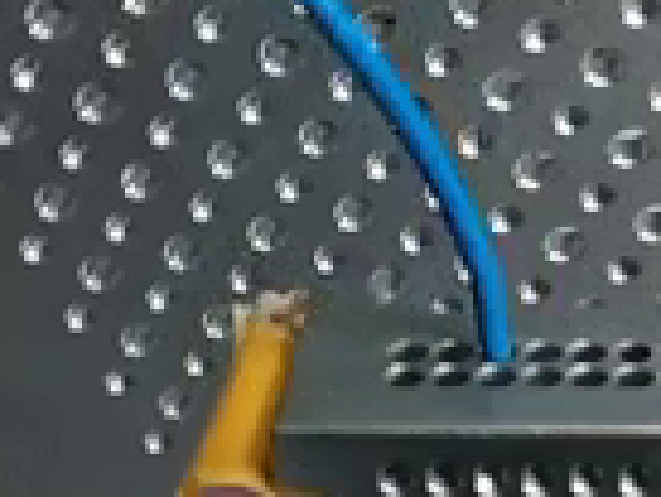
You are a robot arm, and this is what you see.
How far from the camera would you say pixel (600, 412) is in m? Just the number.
0.109
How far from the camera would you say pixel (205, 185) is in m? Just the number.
0.310
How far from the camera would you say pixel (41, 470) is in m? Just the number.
0.371
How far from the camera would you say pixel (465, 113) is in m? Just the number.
0.289
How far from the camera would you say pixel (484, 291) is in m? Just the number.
0.117
